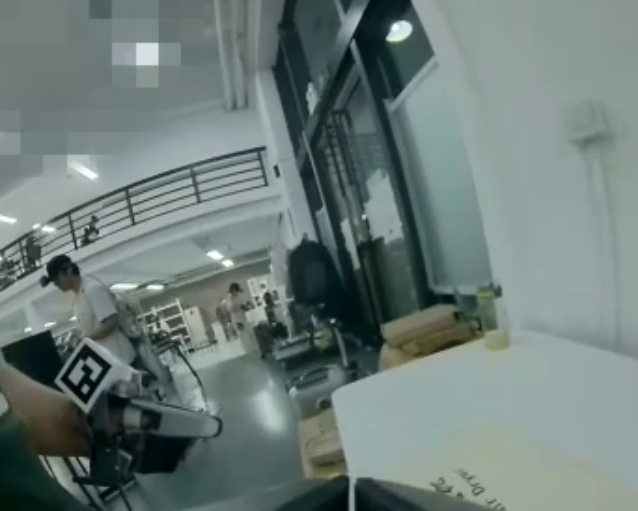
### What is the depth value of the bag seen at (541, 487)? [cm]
17.6

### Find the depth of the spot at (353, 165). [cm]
259.1

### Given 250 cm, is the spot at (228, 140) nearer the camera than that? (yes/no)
no

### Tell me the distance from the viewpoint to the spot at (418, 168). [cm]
171.1

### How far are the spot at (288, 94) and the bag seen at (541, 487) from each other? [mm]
5088

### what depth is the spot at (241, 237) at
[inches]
232.1

